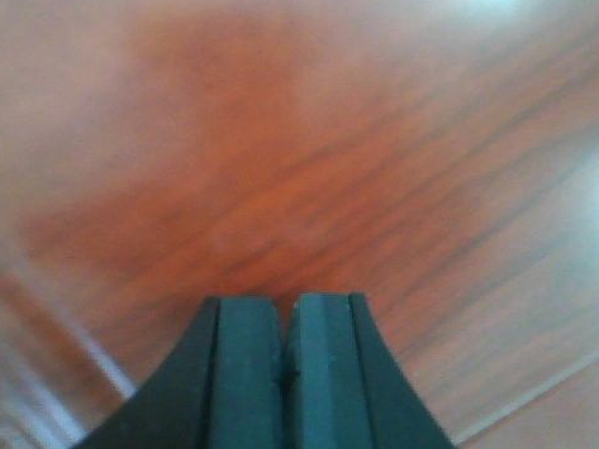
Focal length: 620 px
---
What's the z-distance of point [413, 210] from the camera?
13.7 cm

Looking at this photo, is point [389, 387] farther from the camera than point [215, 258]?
no

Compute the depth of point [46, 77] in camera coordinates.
11.7 cm

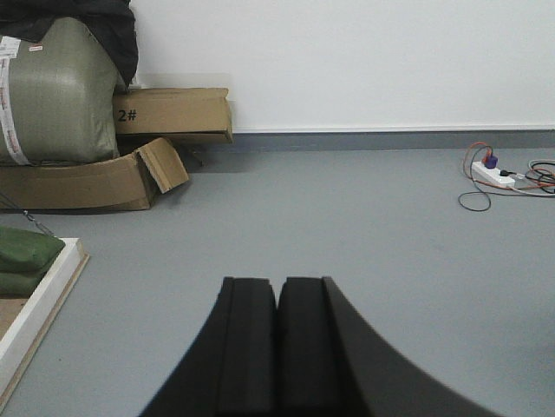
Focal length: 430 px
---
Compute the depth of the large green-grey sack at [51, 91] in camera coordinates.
160.3 cm

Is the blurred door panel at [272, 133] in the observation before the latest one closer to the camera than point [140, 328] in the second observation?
yes

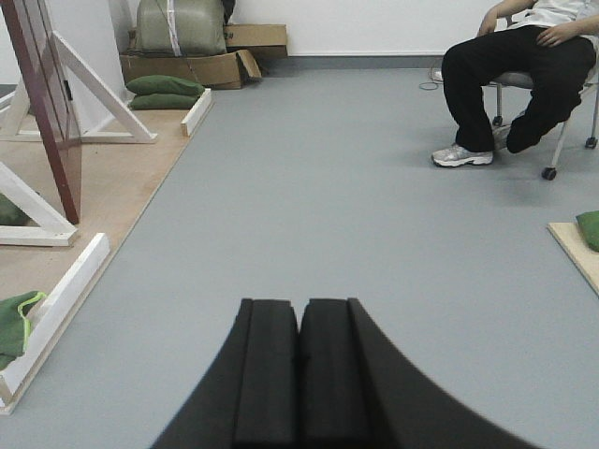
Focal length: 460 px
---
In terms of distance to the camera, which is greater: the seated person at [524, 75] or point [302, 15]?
point [302, 15]

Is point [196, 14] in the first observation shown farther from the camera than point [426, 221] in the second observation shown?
no

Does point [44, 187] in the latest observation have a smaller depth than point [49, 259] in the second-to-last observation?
no

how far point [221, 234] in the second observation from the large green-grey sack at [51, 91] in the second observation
82.0 cm

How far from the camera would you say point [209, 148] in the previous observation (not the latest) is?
230.2 cm

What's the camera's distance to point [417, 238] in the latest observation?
172.7 cm

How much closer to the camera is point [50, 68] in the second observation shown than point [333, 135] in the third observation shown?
99.5 cm

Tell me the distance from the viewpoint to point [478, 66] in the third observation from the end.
13.0 cm

